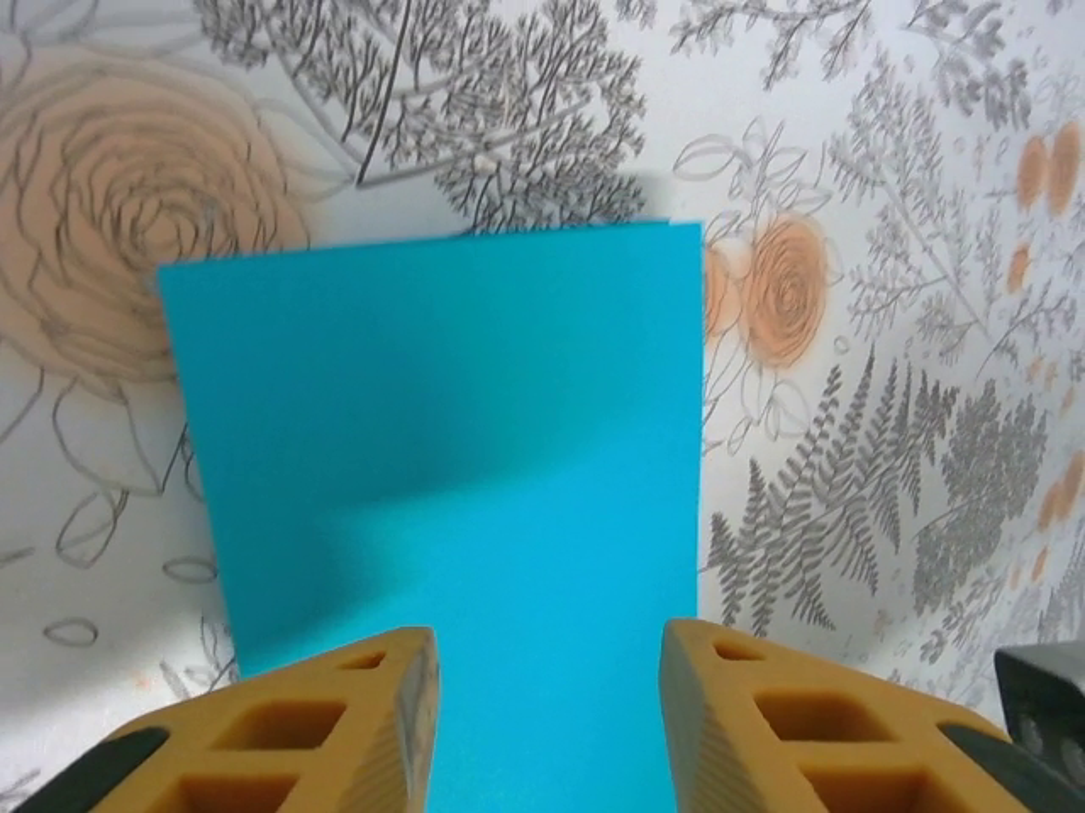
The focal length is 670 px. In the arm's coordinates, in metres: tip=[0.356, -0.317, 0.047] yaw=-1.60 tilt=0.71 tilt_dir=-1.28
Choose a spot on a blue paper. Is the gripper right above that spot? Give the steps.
Blue paper: pixel (446, 431)
Spot straight below the gripper: (434, 574)
Gap right in the image ≈ 0.003 m
Gap up in the image ≈ 0.025 m
Image right, in the arm's axes = (cos(yaw), sin(yaw)) = (cos(-1.60), sin(-1.60)) = (-0.029, -1.000)
Image up, in the arm's axes = (-sin(yaw), cos(yaw)) = (1.000, -0.029)
Move = gap right · image right + gap up · image up = 0.003 · (-0.029, -1.000) + 0.025 · (1.000, -0.029) = (0.025, -0.004) m
Target = tip + move = (0.356, -0.317) + (0.025, -0.004) = (0.381, -0.321) m
Length of the move = √(0.025² + (-0.004)²) = 0.025 m
Lined up (within 0.02 m)? 0.025 ≥ 0.02, so no
